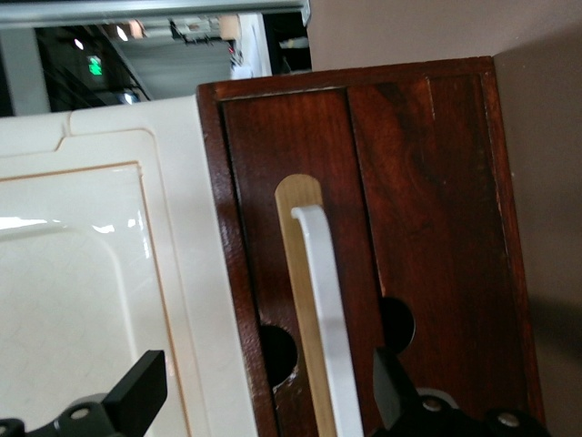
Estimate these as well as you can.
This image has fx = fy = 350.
what depth is the white loop handle at (x=327, y=319) at
0.198 metres
what depth is pixel (x=326, y=302) at
0.197 metres
what depth is pixel (x=476, y=396) at
0.251 metres
what depth is pixel (x=339, y=177) at
0.231 metres
what depth is pixel (x=386, y=76) at
0.234 metres
what depth is pixel (x=473, y=283) at
0.247 metres
Taking 0.3 metres as the threshold, is pixel (x=4, y=186) beyond it from the camera? Reply YES or NO.
NO
